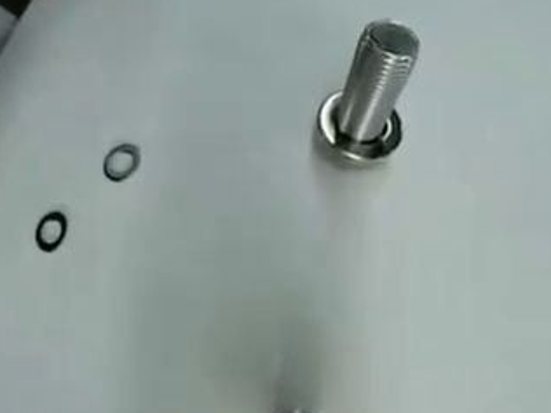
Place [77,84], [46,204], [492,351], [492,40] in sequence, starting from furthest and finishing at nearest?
[492,40], [77,84], [46,204], [492,351]

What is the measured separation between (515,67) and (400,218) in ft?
0.482

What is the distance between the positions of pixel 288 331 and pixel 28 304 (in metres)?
0.116

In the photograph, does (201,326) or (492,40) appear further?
(492,40)

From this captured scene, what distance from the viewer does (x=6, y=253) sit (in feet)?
0.468

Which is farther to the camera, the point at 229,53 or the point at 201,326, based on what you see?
the point at 229,53

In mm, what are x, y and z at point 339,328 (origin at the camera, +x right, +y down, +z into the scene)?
(24, 46, 134)

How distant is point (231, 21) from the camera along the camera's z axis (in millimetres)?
191

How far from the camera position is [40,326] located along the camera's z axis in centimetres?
13.1

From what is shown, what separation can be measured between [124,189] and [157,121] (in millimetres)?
36

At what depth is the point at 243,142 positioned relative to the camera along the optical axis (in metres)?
0.161

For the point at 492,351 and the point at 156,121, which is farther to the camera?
the point at 156,121

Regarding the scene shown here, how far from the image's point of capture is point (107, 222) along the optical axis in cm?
14.8

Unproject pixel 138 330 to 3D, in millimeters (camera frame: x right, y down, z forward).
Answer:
(-54, 47, 132)

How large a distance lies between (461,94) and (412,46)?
9.7 centimetres

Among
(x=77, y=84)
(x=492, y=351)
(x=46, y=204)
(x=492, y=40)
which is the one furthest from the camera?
(x=492, y=40)

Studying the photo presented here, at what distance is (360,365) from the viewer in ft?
0.421

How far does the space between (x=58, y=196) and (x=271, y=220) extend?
100 millimetres

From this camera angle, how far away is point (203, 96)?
0.171 m

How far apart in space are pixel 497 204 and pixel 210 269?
0.441 feet

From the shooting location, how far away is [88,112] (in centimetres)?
16.9

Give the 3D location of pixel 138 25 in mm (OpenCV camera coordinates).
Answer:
(-80, -112, 192)

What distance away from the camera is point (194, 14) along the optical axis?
0.194m
